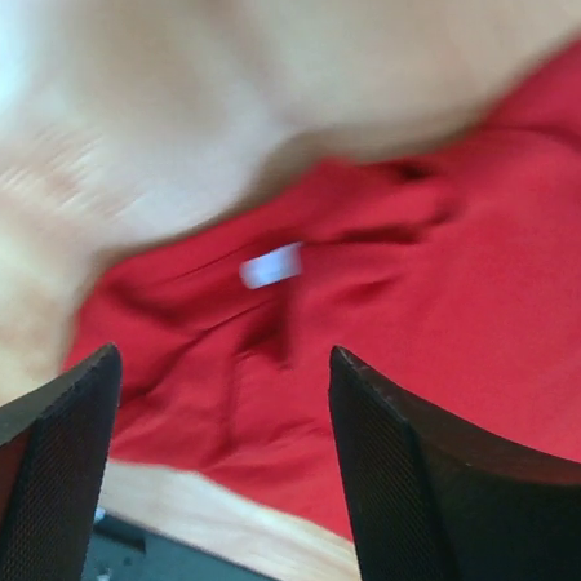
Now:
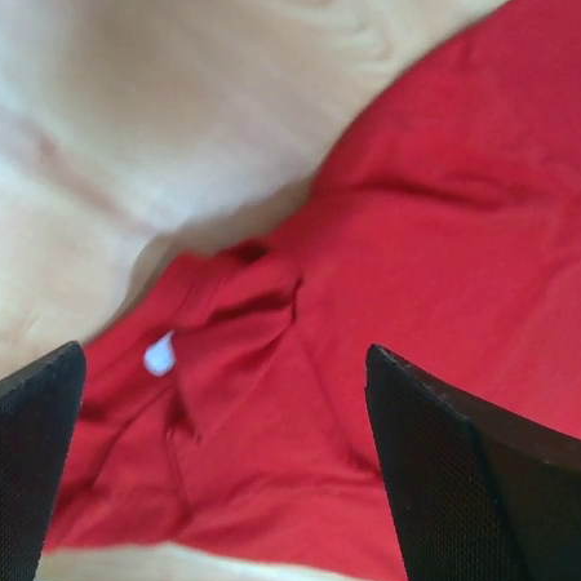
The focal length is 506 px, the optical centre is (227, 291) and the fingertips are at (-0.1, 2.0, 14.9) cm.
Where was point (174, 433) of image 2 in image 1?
[249, 356]
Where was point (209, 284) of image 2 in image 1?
[352, 197]
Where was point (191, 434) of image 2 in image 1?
[276, 357]
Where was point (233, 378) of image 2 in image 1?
[337, 307]
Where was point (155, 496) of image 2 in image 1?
[202, 421]
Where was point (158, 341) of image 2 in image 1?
[273, 249]
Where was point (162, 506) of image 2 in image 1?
[204, 433]
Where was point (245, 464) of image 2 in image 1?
[296, 406]
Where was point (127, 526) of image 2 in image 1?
[164, 446]
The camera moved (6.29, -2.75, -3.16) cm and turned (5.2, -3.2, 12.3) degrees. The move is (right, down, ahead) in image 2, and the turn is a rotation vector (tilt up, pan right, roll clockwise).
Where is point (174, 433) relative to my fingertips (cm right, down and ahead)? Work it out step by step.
Same point in image 1: (249, 356)
Lens distortion: small
With the camera's turn undone = (249, 356) rotated by (-5.2, 3.2, -12.3) degrees = (296, 394)
Parallax in x = 296 - 174 = 122 px
Pixels from centre = 296 - 227 = 69 px
Depth = (focal length × move right - pixels from centre × move ahead) / parallax = (506 × 6.29 - 69 × (-3.16)) / 122 = (3182.74 - (-218.04)) / 122 = 3400.78 / 122 = 27.9 cm
Right of the camera = (x - centre x) × depth / focal length = (174 - 227) × 27.9 / 506 = -2.9 cm
Down from the camera = (y - centre y) × depth / focal length = (433 - 291) × 27.9 / 506 = 7.8 cm
From the fingertips = (right, down, depth) - fingertips = (-2.9, 7.8, 27.9) - (-0.1, 2.0, 14.9) = (-2.8, 5.8, 13.0) cm
If I closed now, would that point be between the fingertips? no
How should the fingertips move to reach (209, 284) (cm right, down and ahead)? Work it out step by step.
Same point in image 1: (352, 197)
Lens distortion: small
With the camera's turn undone = (352, 197) rotated by (-5.2, 3.2, -12.3) degrees = (362, 215)
Parallax in x = 362 - 209 = 153 px
Pixels from centre = 362 - 227 = 135 px
Depth = (focal length × move right - pixels from centre × move ahead) / parallax = (506 × 6.29 - 135 × (-3.16)) / 153 = (3182.74 - (-426.6)) / 153 = 3609.34 / 153 = 23.6 cm
Right of the camera = (x - centre x) × depth / focal length = (209 - 227) × 23.6 / 506 = -0.8 cm
Down from the camera = (y - centre y) × depth / focal length = (284 - 291) × 23.6 / 506 = -0.3 cm
From the fingertips = (right, down, depth) - fingertips = (-0.8, -0.3, 23.6) - (-0.1, 2.0, 14.9) = (-0.7, -2.3, 8.7) cm
If I closed now, would that point be between the fingertips? no
